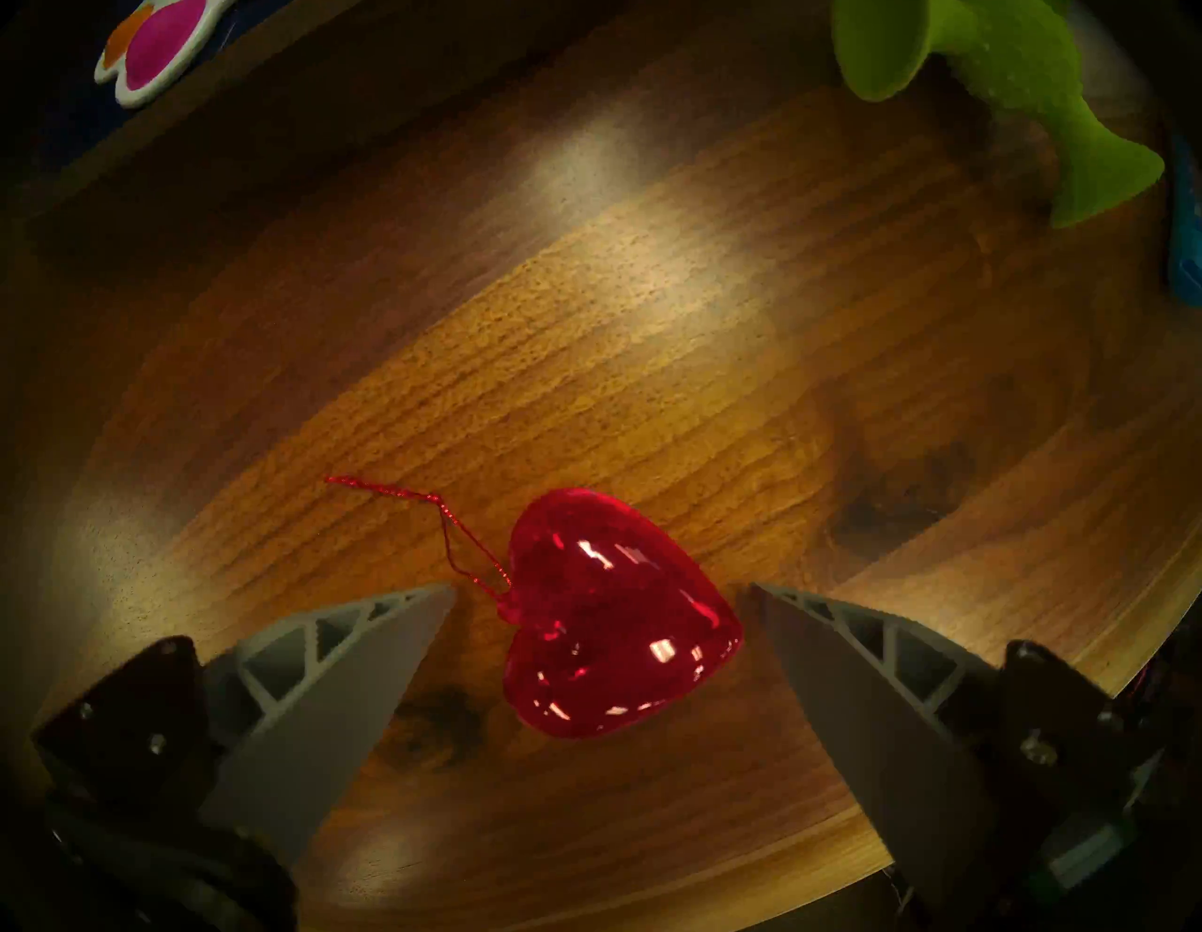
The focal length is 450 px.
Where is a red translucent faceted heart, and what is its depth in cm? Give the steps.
Location: (623, 623)
Edges: (516, 524), (661, 706)
Apparent size = √((661 − 516)² + (706 − 524)²) = 233 px
Physical size ≈ 5.7 cm
Depth = focal length × physical size / apparent size = 450 × 5.7 / 233 = 11.0 cm
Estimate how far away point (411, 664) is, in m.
0.097
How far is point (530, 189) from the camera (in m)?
0.118
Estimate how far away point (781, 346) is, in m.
0.121
